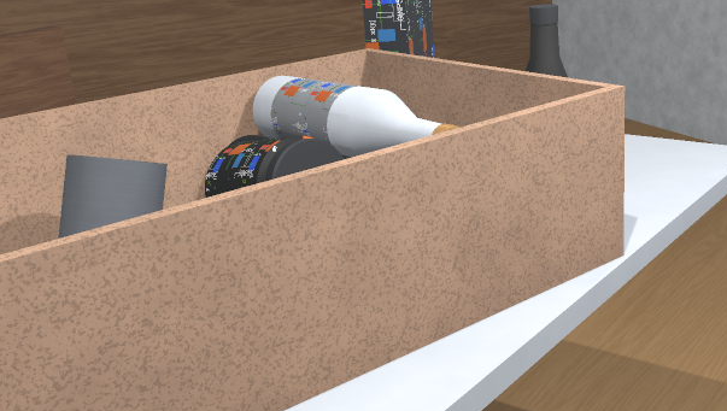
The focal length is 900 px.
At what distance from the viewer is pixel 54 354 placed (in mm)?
555

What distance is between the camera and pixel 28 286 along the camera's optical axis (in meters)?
0.54

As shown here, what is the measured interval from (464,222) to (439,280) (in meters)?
0.05

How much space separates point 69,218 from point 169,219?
0.28 metres

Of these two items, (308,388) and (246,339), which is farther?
(308,388)

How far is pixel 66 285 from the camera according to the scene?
54.9cm

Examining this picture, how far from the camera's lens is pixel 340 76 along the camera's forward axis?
1.10 meters

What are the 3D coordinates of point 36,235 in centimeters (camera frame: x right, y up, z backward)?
(-32.8, -3.0, -92.8)

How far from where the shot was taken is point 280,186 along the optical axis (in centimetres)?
62.3

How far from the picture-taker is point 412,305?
2.369 ft

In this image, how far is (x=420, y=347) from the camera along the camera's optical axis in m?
0.74

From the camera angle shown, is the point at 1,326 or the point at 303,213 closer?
the point at 1,326

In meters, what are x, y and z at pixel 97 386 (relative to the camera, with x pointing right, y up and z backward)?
(-0.165, -0.112, -0.576)

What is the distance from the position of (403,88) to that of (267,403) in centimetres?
51.9

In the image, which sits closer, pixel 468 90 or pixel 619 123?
pixel 619 123

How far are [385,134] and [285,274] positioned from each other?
25.6 centimetres

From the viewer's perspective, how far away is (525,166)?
30.13 inches
